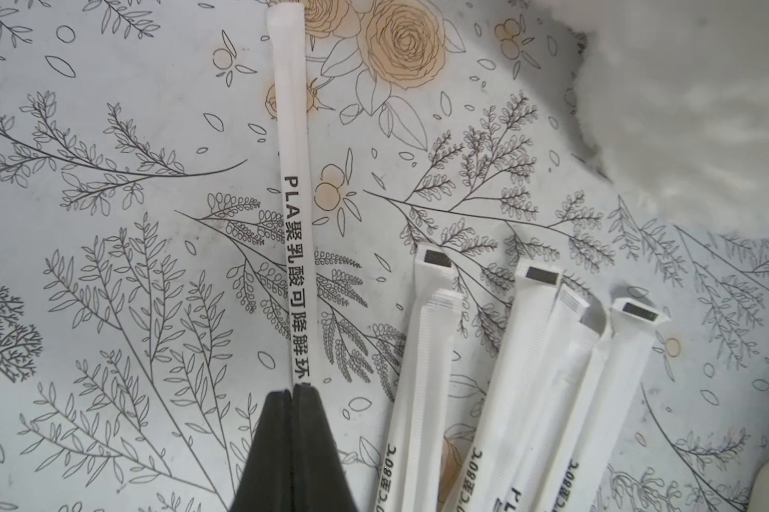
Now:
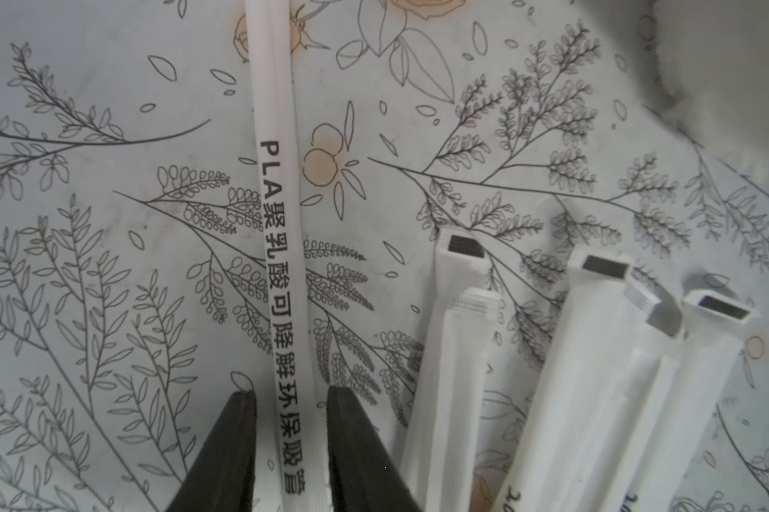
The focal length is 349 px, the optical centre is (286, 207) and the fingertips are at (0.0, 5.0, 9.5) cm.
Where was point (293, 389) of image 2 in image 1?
[306, 364]
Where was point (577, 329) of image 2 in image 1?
[522, 324]
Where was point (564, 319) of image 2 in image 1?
[512, 316]
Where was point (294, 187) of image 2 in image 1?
[309, 210]
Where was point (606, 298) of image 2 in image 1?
[543, 300]
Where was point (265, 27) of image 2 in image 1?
[288, 95]
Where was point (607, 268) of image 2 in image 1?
[543, 276]
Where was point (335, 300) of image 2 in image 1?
[338, 298]
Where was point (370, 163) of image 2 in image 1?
[365, 194]
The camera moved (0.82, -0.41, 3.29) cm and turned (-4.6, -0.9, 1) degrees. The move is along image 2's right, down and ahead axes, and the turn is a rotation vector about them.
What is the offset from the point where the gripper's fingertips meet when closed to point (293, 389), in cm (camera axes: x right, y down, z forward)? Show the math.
Same point in image 1: (306, 364)
Lens distortion: small
Corrected for the turn = (306, 364) rotated by (4.6, 0.9, -1) degrees = (313, 331)
Parallax in y = 331 − 389 = -58 px
Pixels from centre = 331 − 207 = 124 px
Depth = (focal length × move down − pixels from centre × move ahead) / parallax = (349 × (-0.41) − 124 × 3.29) / (-58) = (-143.09 − 407.96) / (-58) = -551.05 / (-58) = 9.5 cm
Right of the camera ≈ 0.2 cm
Down from the camera ≈ 4.7 cm
Offset = (right, down, depth) − fingertips = (0.2, 4.7, 9.5) − (0.0, 5.0, 9.5) = (0.2, -0.3, 0.0) cm
Would closing now pinch that exact spot? yes
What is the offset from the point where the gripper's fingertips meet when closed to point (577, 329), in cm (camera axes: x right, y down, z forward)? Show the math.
Same point in image 1: (522, 324)
Lens distortion: small
Corrected for the turn = (522, 324) rotated by (4.6, 0.9, -1) degrees = (526, 291)
Parallax in x = 526 − 577 = -51 px
Pixels from centre = 526 − 286 = 240 px
Depth = (focal length × move right − pixels from centre × move ahead) / parallax = (349 × 0.82 − 240 × 3.29) / (-51) = (286.18 − 789.6) / (-51) = -503.42 / (-51) = 9.9 cm
Right of the camera ≈ 8.3 cm
Down from the camera ≈ 3.3 cm
Offset = (right, down, depth) − fingertips = (8.3, 3.3, 9.9) − (0.0, 5.0, 9.5) = (8.3, -1.7, 0.4) cm
Would closing now pinch that exact spot? no
